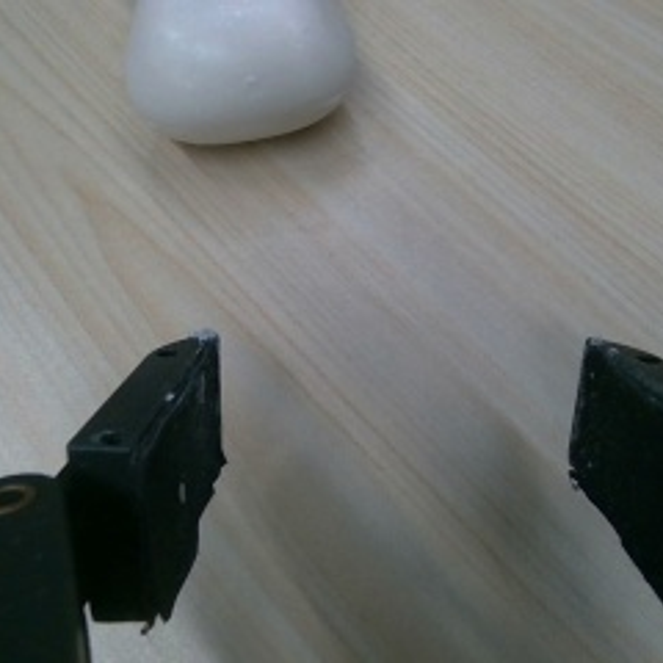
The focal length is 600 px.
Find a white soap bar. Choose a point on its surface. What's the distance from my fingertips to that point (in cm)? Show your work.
Where the fingertips would meet: at (386, 366), depth ~ 11.2 cm
White soap bar: at (238, 62), depth ~ 12.1 cm
Forward = object depth - fingertip depth = 12.1 - 11.2 = 0.9 cm
Right of the fingertips ~ -2.9 cm
Down from the fingertips ~ -6.1 cm
Distance = sqrt(forward**2 + right**2 + down**2) = sqrt(0.9**2 + (-2.9)**2 + (-6.1)**2) = 6.8 cm
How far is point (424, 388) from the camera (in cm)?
12.7
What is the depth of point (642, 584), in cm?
11.4
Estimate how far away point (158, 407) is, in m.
0.07
